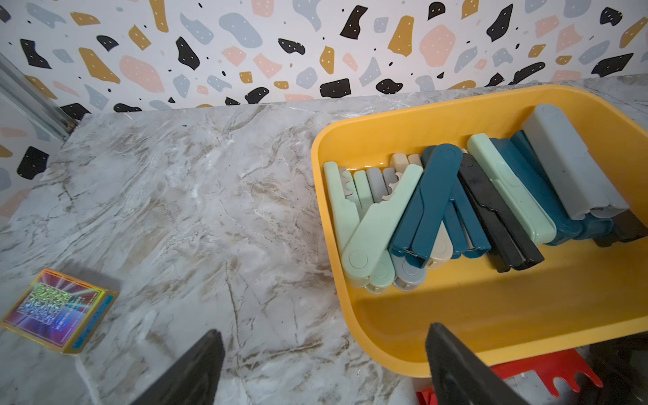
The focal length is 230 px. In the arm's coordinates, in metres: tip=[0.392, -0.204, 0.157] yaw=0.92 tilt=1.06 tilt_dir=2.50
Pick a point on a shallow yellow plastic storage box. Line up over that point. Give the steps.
Shallow yellow plastic storage box: at (574, 301)
Spot straight below the gripper: (325, 357)
Offset right in the image: about 0.250 m
Offset up in the image: about 0.042 m
Image right, in the arm's axes = (cos(yaw), sin(yaw)) = (cos(0.92), sin(0.92)) = (0.606, 0.796)
Image up, in the arm's axes = (-sin(yaw), cos(yaw)) = (-0.796, 0.606)
Move = offset right * image right + offset up * image up = 0.250 * (0.606, 0.796) + 0.042 * (-0.796, 0.606) = (0.118, 0.224) m
New position = tip + move = (0.392, -0.204) + (0.118, 0.224) = (0.510, 0.020) m
Length of the move = sqrt(0.118^2 + 0.224^2) = 0.253 m
Lined up to begin with (within 0.02 m)? 0.253 >= 0.02, so no
